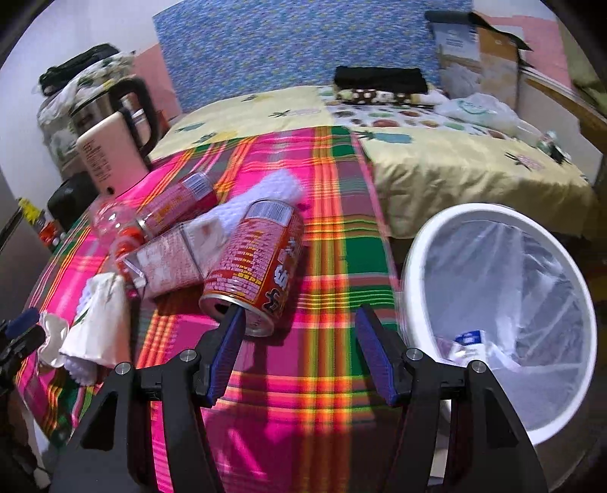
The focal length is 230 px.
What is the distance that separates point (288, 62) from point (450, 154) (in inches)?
41.98

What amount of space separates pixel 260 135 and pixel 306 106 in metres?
0.624

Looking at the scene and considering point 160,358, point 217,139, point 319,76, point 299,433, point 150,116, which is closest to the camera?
point 299,433

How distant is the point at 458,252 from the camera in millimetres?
221

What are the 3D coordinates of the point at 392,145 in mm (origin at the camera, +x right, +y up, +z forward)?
(235, 262, 497)

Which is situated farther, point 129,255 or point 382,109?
point 382,109

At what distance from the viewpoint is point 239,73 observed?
1.042m

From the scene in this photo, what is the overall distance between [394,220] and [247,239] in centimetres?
47.1

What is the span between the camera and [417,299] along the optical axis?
0.144 m

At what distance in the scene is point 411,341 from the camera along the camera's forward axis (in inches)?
5.06

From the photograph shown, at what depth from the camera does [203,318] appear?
0.542 feet

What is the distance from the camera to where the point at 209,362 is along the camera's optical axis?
73 millimetres

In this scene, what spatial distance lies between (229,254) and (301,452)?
0.127 metres

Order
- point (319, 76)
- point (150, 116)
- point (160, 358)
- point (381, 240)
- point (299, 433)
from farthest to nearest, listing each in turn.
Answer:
point (319, 76) → point (150, 116) → point (381, 240) → point (160, 358) → point (299, 433)

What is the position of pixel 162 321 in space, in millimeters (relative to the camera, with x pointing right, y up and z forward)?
(-111, -58, 166)

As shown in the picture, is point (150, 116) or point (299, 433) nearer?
point (299, 433)

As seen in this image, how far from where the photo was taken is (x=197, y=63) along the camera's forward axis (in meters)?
0.971

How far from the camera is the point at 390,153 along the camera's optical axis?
46.5cm

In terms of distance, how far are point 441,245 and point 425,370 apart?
19.1cm

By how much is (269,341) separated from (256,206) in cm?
9.6

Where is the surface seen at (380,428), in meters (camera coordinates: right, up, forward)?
(0.048, -0.101, 0.099)

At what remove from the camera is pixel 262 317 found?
12.6 cm

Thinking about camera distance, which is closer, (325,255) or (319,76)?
(325,255)
